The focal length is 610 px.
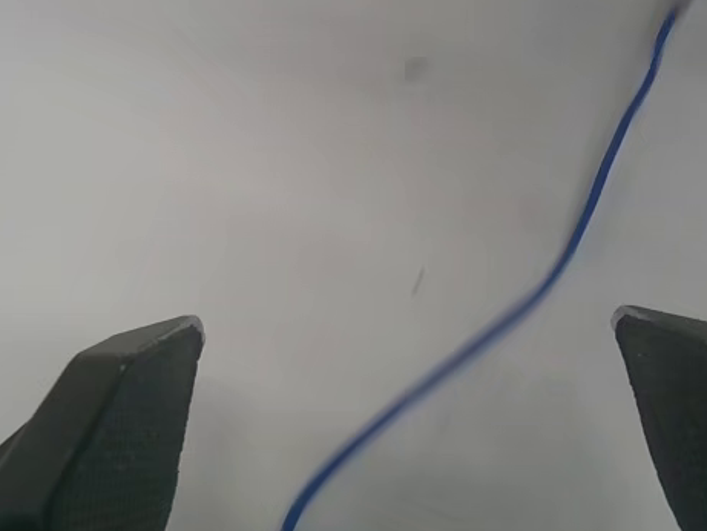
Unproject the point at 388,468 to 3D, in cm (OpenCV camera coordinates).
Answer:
(0.6, 3.7, 10.8)

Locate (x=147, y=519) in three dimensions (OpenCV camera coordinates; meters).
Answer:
(-0.026, 0.032, 0.076)

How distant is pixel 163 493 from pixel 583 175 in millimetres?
115

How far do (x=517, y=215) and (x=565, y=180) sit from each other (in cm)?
1.6

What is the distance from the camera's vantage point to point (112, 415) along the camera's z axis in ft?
0.22

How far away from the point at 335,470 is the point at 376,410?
0.53 inches

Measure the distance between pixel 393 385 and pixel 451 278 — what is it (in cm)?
2.8

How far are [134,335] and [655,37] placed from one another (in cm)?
15.5

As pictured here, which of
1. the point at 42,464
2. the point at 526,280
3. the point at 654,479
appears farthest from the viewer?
the point at 526,280

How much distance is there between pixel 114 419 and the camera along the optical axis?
0.07m

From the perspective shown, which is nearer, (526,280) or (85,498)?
(85,498)

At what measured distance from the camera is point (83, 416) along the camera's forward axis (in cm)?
6.5

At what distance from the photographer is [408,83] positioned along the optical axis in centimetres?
16.5

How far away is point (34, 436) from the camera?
0.208ft

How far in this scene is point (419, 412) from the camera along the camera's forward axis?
0.375 ft

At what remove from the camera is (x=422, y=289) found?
0.428 ft

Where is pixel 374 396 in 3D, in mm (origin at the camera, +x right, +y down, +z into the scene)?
(4, 25, 116)

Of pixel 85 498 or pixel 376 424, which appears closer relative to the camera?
pixel 85 498

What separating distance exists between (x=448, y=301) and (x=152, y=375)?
6.8 centimetres

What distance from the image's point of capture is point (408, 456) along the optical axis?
109mm

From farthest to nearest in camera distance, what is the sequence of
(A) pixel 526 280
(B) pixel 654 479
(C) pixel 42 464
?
(A) pixel 526 280 > (B) pixel 654 479 > (C) pixel 42 464

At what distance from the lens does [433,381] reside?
118 mm
